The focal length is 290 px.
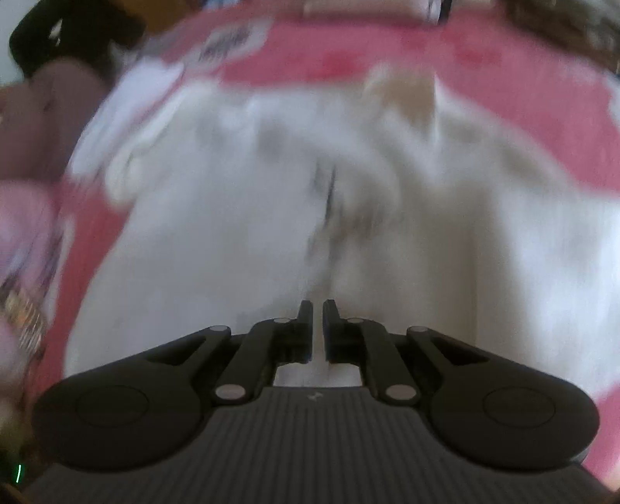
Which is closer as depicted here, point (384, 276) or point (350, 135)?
point (384, 276)

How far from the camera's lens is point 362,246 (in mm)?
168

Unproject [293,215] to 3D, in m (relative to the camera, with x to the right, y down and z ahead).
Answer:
(-0.012, -0.016, 0.183)

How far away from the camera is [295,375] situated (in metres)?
0.14

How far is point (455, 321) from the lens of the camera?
140 millimetres

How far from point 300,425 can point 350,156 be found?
179 millimetres

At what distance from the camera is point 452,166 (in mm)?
181

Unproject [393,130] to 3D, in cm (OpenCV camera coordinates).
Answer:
(6.1, -8.3, 20.3)

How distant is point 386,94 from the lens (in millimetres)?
222

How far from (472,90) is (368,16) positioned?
0.734ft

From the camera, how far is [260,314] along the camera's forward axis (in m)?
0.16

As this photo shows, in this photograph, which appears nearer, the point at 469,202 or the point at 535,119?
the point at 469,202

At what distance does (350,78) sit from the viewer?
261mm

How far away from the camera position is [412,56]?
0.27 metres

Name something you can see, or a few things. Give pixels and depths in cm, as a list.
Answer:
- pink cover [348, 58]: 28.1 cm
- sweater [232, 252]: 17.9 cm

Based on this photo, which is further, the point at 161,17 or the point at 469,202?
the point at 161,17

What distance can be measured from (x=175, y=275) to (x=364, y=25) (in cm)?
39.2

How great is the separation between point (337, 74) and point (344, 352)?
270mm
